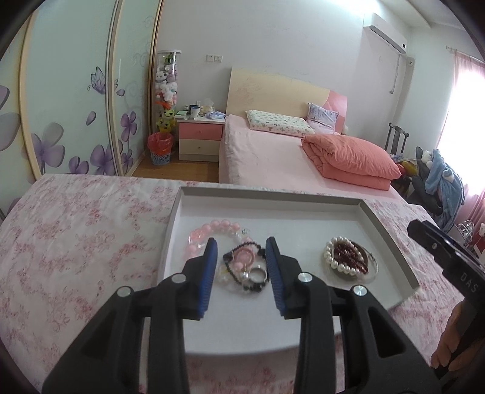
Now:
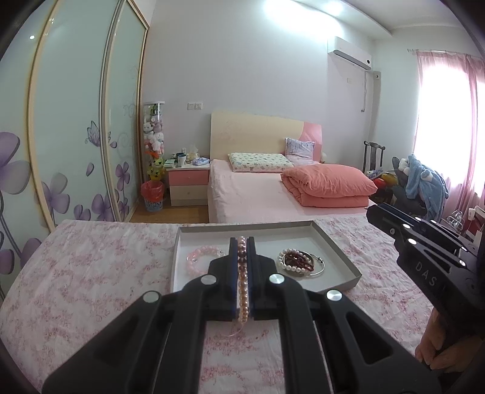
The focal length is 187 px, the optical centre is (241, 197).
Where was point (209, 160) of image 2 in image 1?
[225, 114]
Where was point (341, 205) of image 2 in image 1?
[363, 184]
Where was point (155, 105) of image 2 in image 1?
[171, 53]
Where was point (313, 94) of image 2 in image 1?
[343, 64]
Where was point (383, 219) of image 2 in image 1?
moved
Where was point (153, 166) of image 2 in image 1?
[163, 117]
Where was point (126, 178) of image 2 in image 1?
[132, 129]
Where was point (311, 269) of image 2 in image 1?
[365, 270]
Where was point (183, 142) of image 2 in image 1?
[198, 95]
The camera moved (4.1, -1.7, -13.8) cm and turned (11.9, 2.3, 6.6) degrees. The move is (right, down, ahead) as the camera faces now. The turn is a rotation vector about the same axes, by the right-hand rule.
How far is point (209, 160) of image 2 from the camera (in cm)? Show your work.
Same point in image 1: (225, 114)
Lens distortion: too large to triangulate
Depth ≈ 210.2 cm
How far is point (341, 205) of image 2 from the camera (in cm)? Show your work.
Same point in image 1: (363, 184)
Lens distortion: too large to triangulate
Depth ≈ 126.9 cm
